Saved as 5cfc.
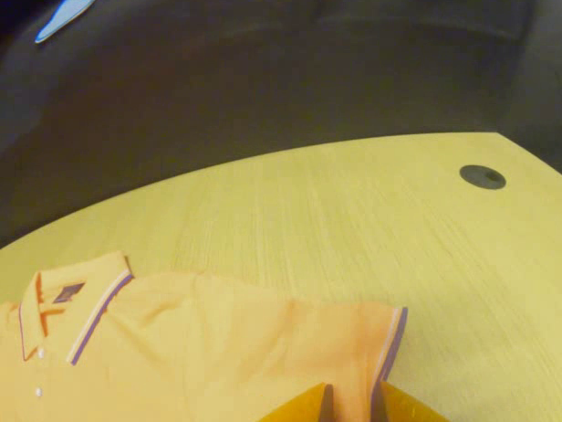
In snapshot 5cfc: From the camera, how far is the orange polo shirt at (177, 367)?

Approx. 150mm.

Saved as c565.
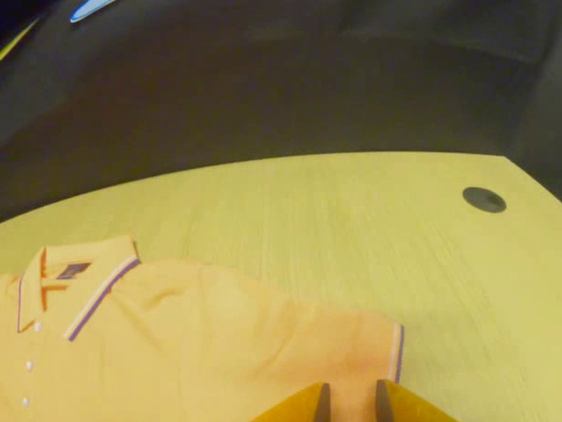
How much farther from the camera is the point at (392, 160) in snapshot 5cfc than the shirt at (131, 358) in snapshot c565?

148mm.

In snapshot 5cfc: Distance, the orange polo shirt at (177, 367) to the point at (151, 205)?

Approx. 235mm.

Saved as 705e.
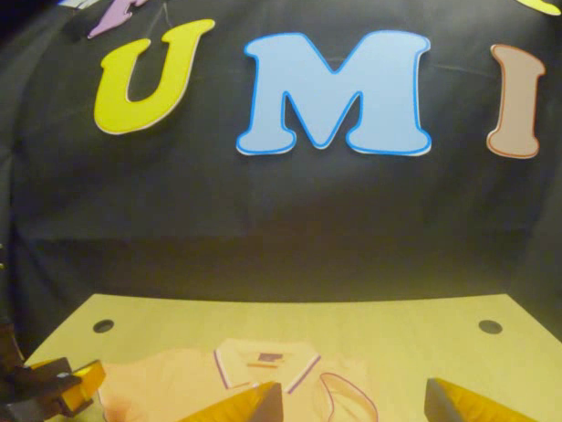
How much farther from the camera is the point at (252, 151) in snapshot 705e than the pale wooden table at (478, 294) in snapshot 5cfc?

390mm.

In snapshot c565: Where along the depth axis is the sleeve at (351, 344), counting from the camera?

Approx. 148mm.

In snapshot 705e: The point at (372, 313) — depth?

Approx. 537mm.

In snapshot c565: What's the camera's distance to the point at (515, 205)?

Approx. 248mm.

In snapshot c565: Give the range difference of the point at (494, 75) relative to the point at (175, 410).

Approx. 154mm.

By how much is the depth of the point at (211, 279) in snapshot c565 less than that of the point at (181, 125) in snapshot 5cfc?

120mm.

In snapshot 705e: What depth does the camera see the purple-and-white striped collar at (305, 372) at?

Approx. 379mm.

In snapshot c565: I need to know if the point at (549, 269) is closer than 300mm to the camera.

Yes.

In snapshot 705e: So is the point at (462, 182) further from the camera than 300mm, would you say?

Yes.

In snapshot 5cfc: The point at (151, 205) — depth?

Approx. 334mm.

